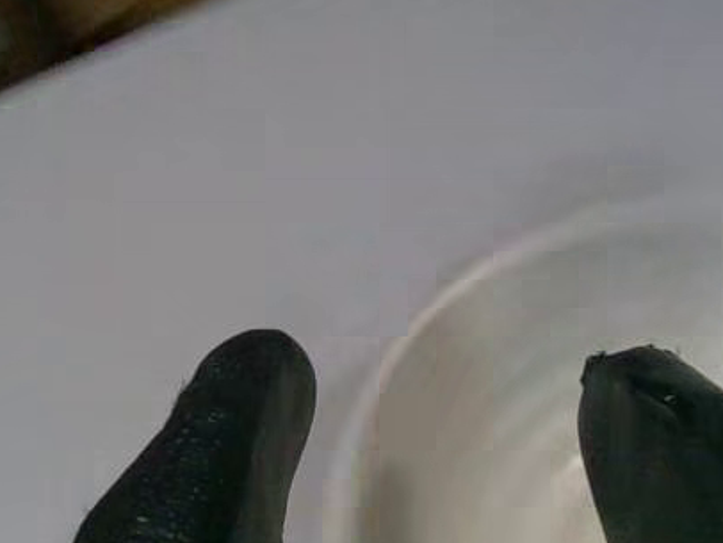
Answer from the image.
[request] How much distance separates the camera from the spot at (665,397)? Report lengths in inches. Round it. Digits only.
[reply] 3
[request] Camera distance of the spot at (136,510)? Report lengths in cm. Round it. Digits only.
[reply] 6
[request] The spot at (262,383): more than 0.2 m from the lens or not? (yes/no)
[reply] No.
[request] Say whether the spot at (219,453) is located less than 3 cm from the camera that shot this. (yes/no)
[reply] No.
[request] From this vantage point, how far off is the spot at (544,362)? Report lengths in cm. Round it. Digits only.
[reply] 19
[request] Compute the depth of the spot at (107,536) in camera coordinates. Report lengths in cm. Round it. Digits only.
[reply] 6
